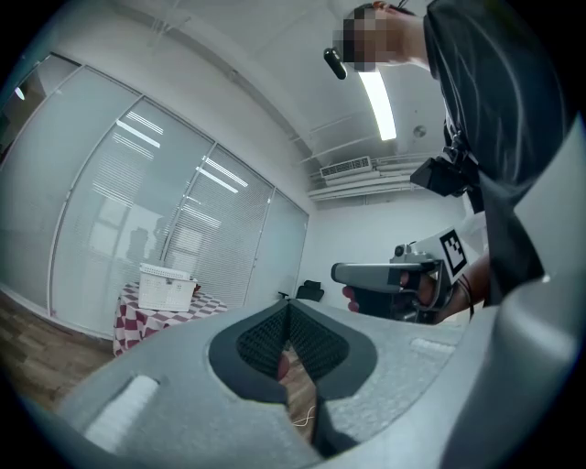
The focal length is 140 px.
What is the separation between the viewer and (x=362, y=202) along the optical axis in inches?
103.51

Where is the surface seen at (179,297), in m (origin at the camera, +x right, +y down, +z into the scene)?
(-0.679, 0.394, 0.653)

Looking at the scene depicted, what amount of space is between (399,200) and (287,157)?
2.31m

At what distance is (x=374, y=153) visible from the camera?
223.4 cm

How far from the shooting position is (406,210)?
207.7 cm

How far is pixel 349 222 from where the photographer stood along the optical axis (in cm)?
265.0

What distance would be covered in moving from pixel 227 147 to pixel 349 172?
76.75 inches

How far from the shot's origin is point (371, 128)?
1813mm

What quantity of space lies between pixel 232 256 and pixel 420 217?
3.05 metres

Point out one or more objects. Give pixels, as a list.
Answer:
- distant basket (166, 287)

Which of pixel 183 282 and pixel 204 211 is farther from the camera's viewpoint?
pixel 204 211

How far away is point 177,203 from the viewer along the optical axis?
1151 mm

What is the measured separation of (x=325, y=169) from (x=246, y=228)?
68.21 inches

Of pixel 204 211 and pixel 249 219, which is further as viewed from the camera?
pixel 249 219

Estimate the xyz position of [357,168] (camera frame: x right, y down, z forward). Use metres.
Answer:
(1.082, -1.066, 2.045)

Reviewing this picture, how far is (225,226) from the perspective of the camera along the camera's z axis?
158.1 centimetres

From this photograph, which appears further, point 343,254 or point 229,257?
point 343,254

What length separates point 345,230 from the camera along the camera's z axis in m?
2.63
